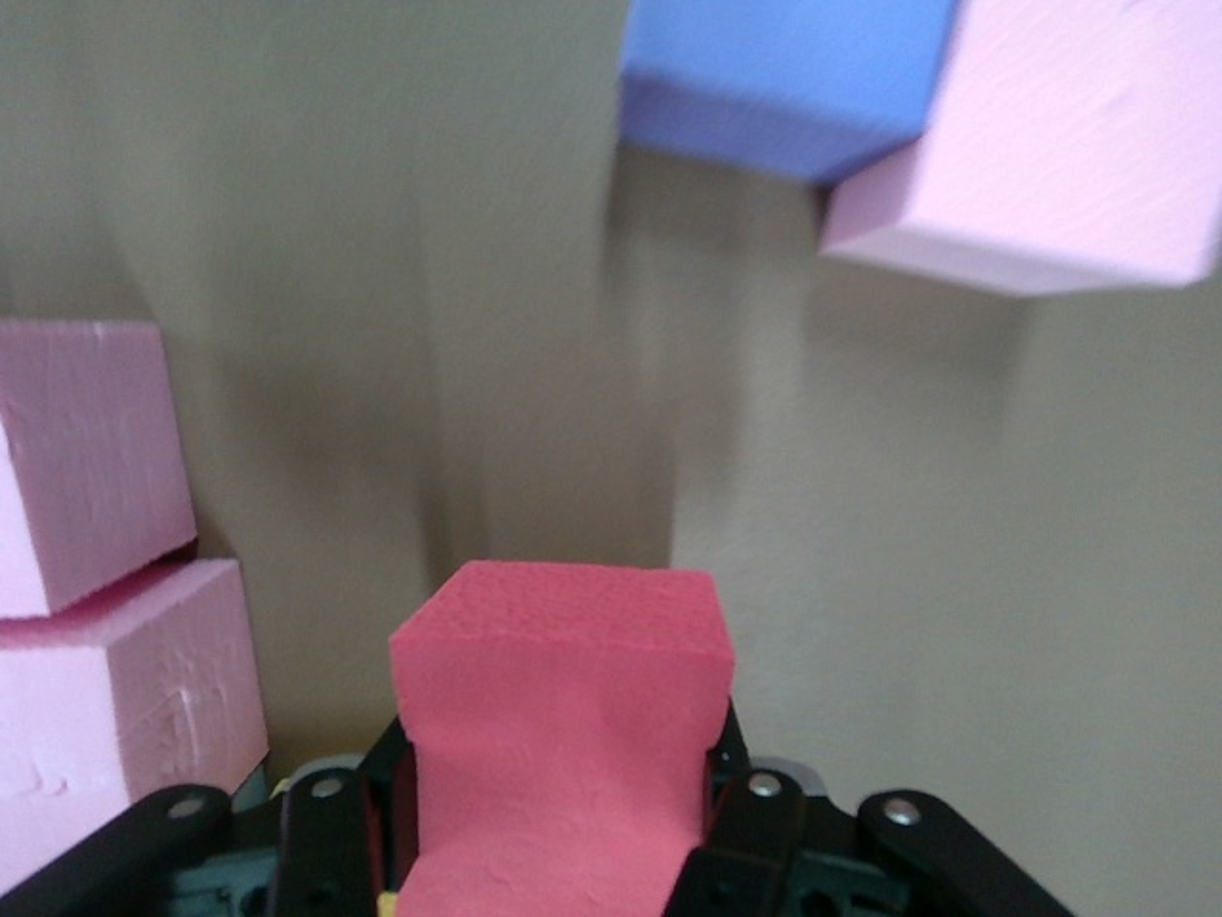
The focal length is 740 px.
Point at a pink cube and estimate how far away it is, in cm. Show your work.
Location: (96, 501)
Edges: (97, 323), (97, 589)
Apparent size = 589 - 323 = 266 px
Physical size: about 6.5 cm
Depth = focal length * physical size / apparent size = 740 * 6.5 / 266 = 18.1 cm
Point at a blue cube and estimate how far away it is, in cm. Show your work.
Location: (804, 90)
Edges: (621, 91), (932, 91)
Apparent size = 932 - 621 = 311 px
Physical size: about 6.0 cm
Depth = focal length * physical size / apparent size = 740 * 6.0 / 311 = 14.3 cm
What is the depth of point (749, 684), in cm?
22.6
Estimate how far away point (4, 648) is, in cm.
15.9
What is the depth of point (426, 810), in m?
0.128
